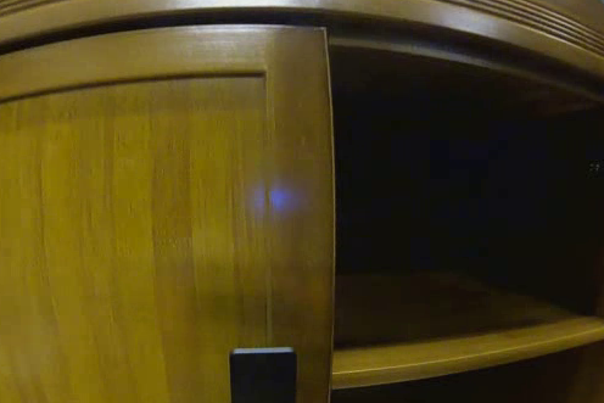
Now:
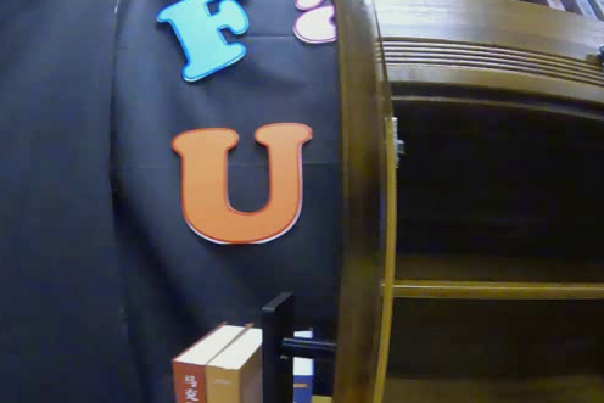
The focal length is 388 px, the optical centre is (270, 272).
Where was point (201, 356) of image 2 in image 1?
out of view
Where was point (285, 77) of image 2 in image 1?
hidden
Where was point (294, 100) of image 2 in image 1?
hidden
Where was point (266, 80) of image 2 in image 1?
out of view
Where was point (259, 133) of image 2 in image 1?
out of view
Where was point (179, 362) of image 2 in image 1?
out of view
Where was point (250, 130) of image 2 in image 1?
out of view
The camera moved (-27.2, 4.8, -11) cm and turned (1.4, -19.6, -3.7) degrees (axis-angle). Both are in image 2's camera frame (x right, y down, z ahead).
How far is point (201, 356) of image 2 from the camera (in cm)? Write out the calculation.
In image 1: out of view, so can't triangulate
Estimated depth ≈ 41.2 cm
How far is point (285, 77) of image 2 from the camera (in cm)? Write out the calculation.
In image 1: hidden, so can't triangulate
Estimated depth ≈ 75.3 cm
